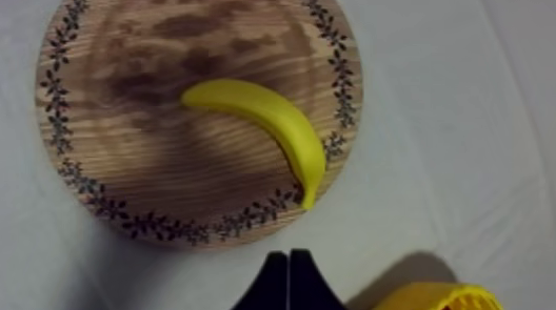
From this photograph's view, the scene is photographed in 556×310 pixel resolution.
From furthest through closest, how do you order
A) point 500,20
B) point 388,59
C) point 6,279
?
point 500,20 → point 388,59 → point 6,279

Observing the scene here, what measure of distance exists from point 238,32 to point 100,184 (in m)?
0.184

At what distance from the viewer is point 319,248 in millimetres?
382

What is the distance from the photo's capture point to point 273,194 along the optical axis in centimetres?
36.2

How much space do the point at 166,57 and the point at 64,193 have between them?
0.150m

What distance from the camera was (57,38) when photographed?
0.317 meters

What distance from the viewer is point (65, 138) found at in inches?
12.50

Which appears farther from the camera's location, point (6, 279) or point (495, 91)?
point (495, 91)

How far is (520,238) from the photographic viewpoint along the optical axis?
45.6cm

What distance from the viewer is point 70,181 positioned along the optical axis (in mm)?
316

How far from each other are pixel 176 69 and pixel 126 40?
5.4 centimetres

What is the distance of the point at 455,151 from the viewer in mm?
428

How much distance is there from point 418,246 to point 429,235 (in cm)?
1.7

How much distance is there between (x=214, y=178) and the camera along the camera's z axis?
35.4cm

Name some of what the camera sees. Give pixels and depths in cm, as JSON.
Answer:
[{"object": "wooden board", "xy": [106, 129], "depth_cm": 33.1}]

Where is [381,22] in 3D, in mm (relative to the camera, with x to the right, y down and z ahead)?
(108, -141, 408)

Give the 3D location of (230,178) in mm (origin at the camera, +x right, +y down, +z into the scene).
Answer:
(-42, 20, 357)

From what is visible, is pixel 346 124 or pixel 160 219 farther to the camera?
pixel 346 124
